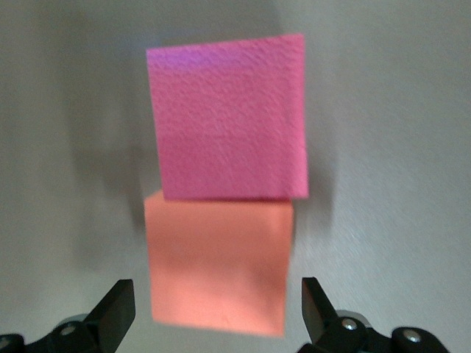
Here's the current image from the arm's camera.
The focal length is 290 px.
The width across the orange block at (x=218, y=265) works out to 7 cm.
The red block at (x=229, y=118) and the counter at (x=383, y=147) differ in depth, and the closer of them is the red block.
